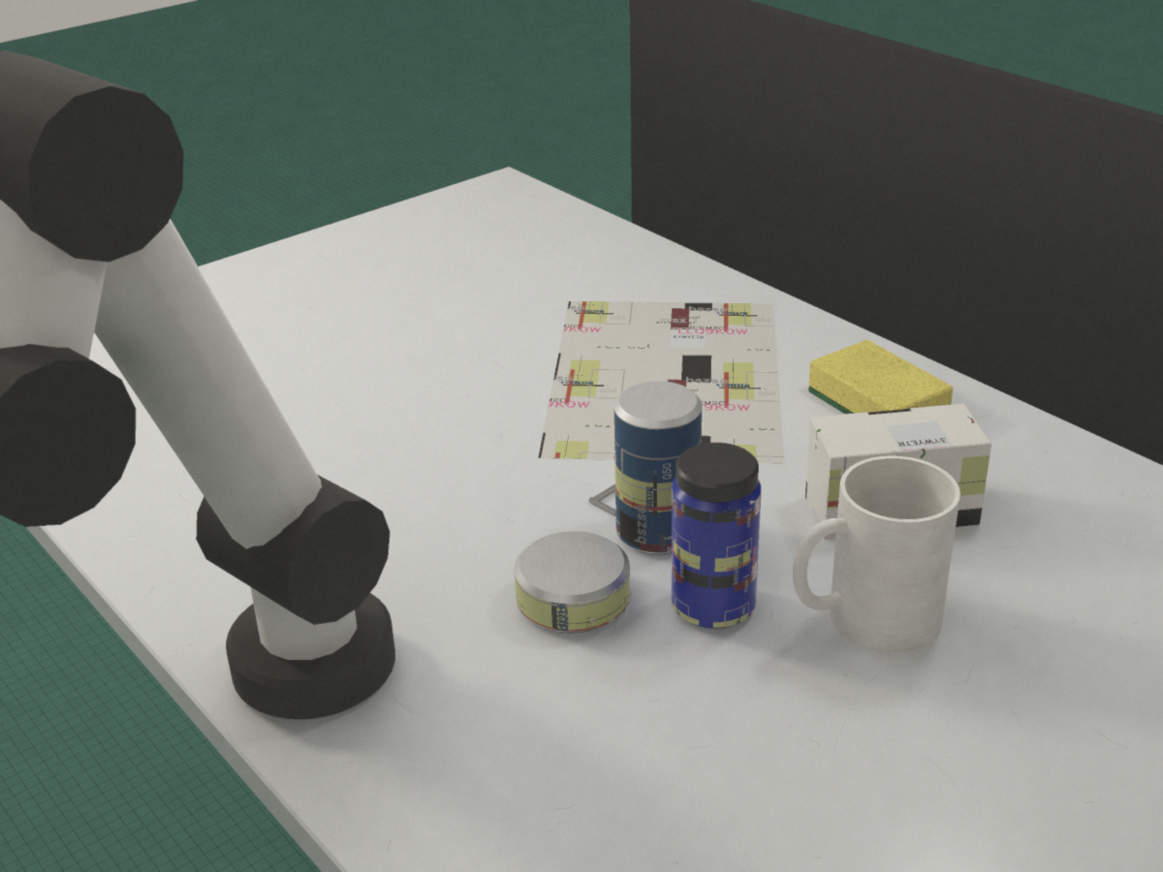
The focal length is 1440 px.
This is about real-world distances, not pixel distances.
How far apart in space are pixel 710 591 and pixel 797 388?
1.193 ft

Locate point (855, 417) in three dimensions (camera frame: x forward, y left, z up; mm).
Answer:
(1137, -216, 15)

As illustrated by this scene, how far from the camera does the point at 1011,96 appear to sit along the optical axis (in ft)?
4.740

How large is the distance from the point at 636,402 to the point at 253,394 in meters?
0.327

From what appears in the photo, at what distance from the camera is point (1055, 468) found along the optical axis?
3.957 ft

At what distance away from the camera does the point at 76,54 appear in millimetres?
4903

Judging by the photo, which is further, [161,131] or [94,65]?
[94,65]

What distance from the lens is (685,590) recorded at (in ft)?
3.376

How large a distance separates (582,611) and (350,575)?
0.178m

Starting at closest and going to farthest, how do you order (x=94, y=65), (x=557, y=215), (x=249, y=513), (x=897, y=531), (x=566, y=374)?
(x=249, y=513) < (x=897, y=531) < (x=566, y=374) < (x=557, y=215) < (x=94, y=65)

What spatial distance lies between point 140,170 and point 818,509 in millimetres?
615

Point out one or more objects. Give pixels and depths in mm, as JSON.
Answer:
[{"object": "jar", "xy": [715, 534], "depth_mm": 991}, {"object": "mug", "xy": [887, 553], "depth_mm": 972}]

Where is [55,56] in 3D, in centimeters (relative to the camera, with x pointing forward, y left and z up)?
(489.0, 178.1, 128.5)

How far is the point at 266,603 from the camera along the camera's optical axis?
954 mm

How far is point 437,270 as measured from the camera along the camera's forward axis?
1.561m

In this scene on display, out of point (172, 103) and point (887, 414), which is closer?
point (887, 414)

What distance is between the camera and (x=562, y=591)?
1.029 m

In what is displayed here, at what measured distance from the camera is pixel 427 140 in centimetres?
412.4
